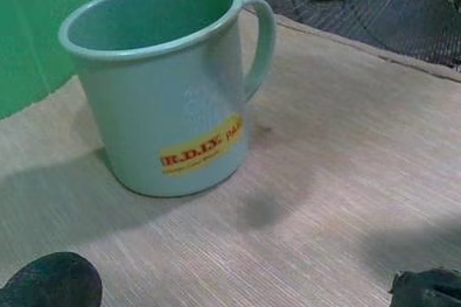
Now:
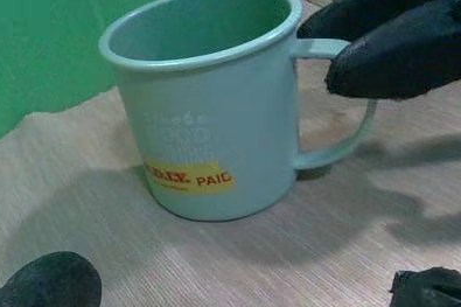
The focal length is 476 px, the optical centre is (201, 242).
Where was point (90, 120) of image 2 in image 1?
[18, 135]
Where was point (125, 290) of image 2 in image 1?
out of view
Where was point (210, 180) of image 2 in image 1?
moved
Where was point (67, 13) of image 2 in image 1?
out of view
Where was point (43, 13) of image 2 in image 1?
out of view
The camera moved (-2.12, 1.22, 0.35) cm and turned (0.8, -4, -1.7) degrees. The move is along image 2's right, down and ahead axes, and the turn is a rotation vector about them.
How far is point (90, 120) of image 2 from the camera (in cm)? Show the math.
Match in image 1: (18, 135)
Lens distortion: small
Without the rotation = (18, 135) rotated by (-0.8, 4, 1.7) degrees = (59, 140)
Shift in x = 59 - 90 = -31 px
Pixels from centre = 59 - 201 = -142 px
Depth = (focal length · move right - pixels from centre · move ahead) / shift = (476 · (-2.12) - (-142) · 0.35) / (-31) = (-1009.12 - (-49.7)) / (-31) = -959.42 / (-31) = 30.9 cm
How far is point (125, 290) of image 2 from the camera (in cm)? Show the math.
Match in image 1: out of view, so can't triangulate
Depth ≈ 20.6 cm
